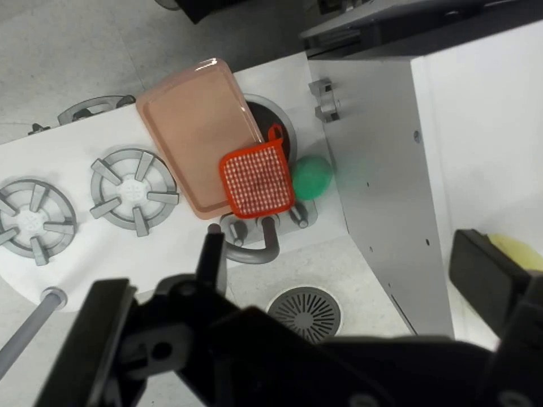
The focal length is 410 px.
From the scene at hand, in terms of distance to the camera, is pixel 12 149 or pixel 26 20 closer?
pixel 12 149

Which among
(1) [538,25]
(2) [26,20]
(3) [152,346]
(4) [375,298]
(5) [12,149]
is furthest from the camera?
(4) [375,298]

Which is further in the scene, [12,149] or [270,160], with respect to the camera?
[12,149]

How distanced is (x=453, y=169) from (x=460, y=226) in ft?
0.134

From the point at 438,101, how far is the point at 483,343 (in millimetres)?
185

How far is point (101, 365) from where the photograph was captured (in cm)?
8.0

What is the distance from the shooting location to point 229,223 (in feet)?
2.151

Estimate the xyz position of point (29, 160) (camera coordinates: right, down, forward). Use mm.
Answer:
(-371, -66, 632)

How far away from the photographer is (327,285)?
122.0 cm

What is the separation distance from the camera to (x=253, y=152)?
0.575 m

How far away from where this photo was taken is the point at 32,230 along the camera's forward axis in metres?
0.657

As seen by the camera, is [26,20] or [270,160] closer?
[270,160]

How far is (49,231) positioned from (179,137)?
10.35 inches

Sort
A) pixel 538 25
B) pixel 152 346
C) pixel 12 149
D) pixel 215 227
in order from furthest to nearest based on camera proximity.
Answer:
pixel 12 149 → pixel 215 227 → pixel 538 25 → pixel 152 346

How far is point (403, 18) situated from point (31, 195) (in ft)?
1.944

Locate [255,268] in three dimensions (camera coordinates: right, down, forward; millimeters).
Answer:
(-47, 188, 1196)

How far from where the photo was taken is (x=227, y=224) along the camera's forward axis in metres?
0.654

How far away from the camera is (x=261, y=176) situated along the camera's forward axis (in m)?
0.585

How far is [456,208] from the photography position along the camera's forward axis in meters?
0.271

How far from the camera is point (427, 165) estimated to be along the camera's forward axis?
0.850 feet

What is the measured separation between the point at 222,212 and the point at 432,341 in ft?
1.894

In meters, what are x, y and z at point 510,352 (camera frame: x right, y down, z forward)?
(0.045, 0.028, 0.079)

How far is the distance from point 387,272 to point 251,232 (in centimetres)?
25.7
